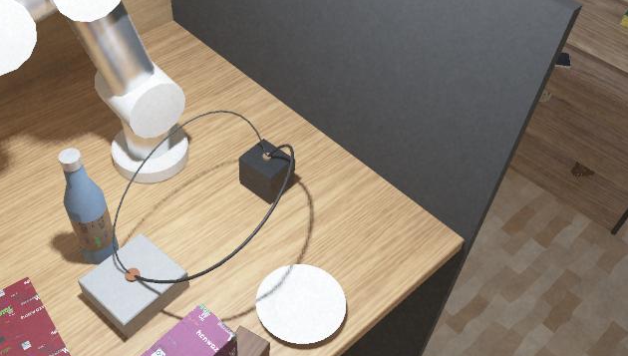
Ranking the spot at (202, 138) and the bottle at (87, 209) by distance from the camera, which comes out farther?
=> spot at (202, 138)
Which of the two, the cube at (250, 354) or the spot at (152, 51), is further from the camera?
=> spot at (152, 51)
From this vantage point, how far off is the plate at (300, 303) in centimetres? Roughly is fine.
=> 98
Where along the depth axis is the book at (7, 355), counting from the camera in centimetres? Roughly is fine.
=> 87
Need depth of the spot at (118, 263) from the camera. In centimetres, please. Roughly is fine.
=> 95
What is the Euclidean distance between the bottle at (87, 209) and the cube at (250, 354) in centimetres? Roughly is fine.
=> 32
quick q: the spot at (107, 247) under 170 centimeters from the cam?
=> Yes
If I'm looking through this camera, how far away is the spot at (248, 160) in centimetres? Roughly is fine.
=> 108
